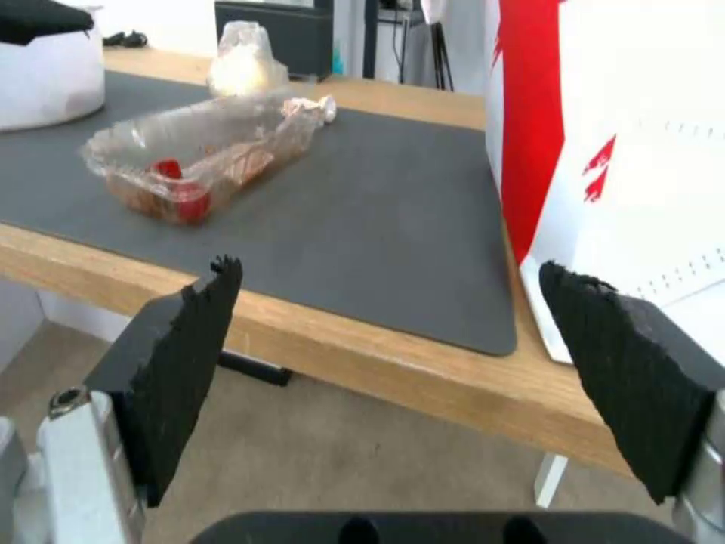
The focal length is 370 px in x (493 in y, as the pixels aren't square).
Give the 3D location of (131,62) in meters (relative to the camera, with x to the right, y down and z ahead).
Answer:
(-0.463, -0.316, 0.728)

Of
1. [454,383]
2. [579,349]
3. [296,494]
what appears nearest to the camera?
[579,349]

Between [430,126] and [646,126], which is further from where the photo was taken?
[430,126]

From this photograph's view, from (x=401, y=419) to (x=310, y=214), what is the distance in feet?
3.162

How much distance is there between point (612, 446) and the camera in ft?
0.624

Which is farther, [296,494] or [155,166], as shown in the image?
[296,494]

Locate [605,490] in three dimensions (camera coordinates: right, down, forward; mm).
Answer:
(704, 475, 1069)

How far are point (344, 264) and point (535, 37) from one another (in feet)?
0.505

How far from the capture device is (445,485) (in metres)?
1.030

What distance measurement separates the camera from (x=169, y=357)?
0.285 ft

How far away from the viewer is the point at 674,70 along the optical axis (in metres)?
0.151

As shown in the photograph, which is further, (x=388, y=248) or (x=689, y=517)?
(x=388, y=248)

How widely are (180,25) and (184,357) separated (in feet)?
3.257

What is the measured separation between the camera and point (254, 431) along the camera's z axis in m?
1.095

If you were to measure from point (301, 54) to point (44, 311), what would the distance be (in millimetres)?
1354

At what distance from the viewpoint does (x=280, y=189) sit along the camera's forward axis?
1.119ft

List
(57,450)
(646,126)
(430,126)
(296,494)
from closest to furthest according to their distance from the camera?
(57,450), (646,126), (430,126), (296,494)

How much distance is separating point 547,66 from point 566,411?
0.134 metres

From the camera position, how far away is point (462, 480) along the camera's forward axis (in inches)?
41.23

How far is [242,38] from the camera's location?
0.482 m

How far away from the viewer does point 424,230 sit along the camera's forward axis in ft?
1.017

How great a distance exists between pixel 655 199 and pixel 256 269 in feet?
0.737

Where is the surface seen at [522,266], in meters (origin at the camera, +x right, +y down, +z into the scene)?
(0.099, -0.003, 0.229)
